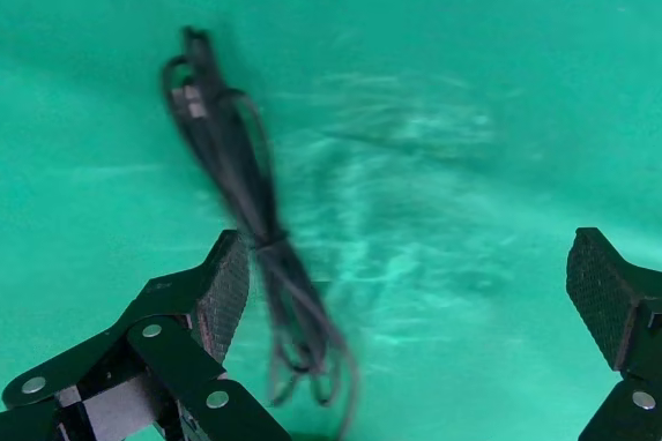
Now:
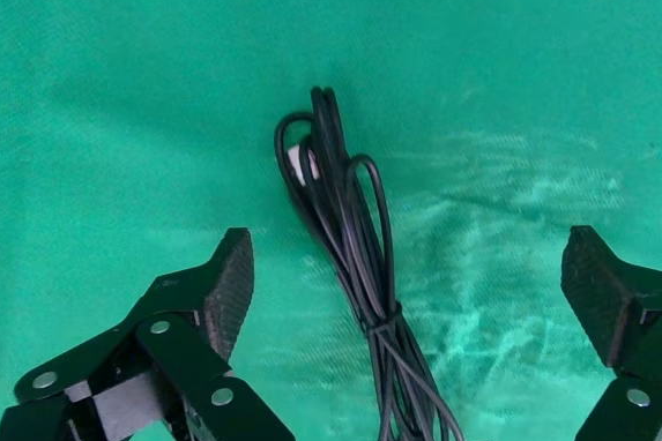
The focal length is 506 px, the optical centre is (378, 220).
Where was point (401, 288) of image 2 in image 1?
[291, 218]
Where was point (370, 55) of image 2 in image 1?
[248, 1]
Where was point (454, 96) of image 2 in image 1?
[329, 39]
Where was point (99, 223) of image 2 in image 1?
out of view
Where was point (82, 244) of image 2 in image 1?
out of view
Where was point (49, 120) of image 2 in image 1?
out of view
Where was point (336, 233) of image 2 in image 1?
[224, 167]
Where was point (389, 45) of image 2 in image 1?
out of view
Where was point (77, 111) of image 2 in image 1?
out of view
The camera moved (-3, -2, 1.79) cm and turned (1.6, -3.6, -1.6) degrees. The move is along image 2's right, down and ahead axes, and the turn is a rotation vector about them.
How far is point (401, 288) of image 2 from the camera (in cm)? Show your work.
Same point in image 1: (291, 218)
Lens distortion: small
Without the rotation = (291, 218) rotated by (-1.6, 3.6, 1.6) degrees = (323, 230)
Shift in x = 323 - 401 = -78 px
Pixels from centre = 323 - 378 = -55 px
Depth = (focal length · move right - pixels from centre · move ahead) / shift = (506 · (-3) - (-55) · 1.79) / (-78) = (-1518 - (-98.45)) / (-78) = -1419.55 / (-78) = 18.2 cm
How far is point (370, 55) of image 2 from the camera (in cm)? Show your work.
Same point in image 1: (248, 1)
Lens distortion: small
Without the rotation = (248, 1) rotated by (-1.6, 3.6, 1.6) degrees = (288, 17)
Shift in x = 288 - 370 = -82 px
Pixels from centre = 288 - 378 = -90 px
Depth = (focal length · move right - pixels from centre · move ahead) / shift = (506 · (-3) - (-90) · 1.79) / (-82) = (-1518 - (-161.1)) / (-82) = -1356.9 / (-82) = 16.5 cm
